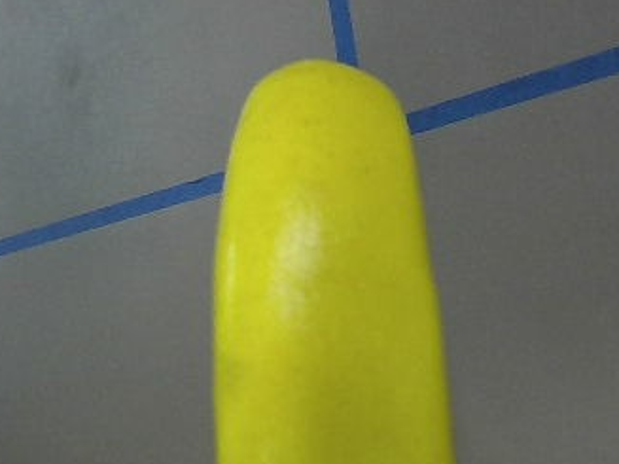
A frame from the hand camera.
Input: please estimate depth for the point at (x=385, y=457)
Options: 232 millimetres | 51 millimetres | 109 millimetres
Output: 109 millimetres
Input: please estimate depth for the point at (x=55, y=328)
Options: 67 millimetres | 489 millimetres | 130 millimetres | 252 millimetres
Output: 489 millimetres
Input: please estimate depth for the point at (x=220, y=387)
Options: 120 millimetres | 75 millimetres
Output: 120 millimetres
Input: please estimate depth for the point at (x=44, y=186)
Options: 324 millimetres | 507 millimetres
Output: 507 millimetres
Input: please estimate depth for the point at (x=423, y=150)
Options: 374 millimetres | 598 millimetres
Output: 374 millimetres
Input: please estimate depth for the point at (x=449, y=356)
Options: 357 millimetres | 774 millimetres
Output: 357 millimetres
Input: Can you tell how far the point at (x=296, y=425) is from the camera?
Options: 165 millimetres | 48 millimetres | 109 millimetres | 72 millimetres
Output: 109 millimetres
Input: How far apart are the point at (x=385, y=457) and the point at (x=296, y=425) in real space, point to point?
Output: 12 millimetres
